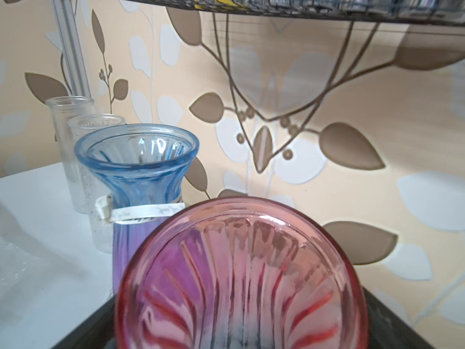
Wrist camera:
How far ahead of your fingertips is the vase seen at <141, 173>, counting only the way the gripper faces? 85 mm
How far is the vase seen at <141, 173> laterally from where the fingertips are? Left 75 mm
